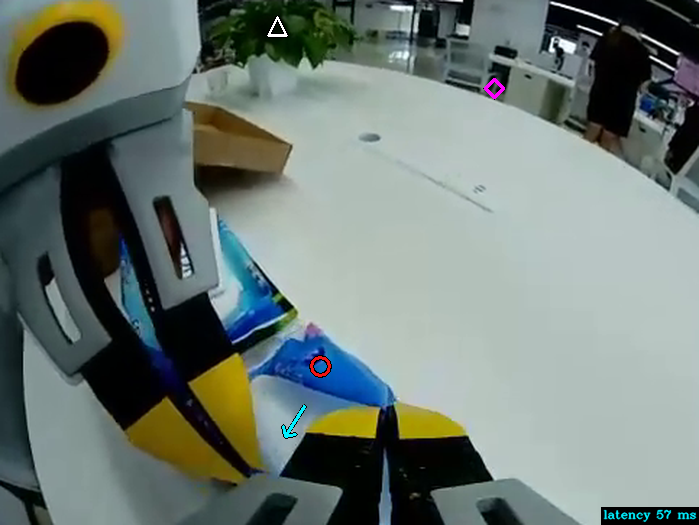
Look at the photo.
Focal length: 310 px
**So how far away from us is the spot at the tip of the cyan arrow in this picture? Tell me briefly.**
I'd estimate 16.9 centimeters.

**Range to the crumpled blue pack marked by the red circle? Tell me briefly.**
13.4 centimeters from the camera.

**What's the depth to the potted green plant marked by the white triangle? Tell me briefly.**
Estimated at 56.7 centimeters.

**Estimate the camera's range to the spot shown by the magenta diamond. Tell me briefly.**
265.6 centimeters, roughly.

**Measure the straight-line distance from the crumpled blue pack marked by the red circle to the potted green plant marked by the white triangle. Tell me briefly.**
About 77.3 centimeters, straight-line.

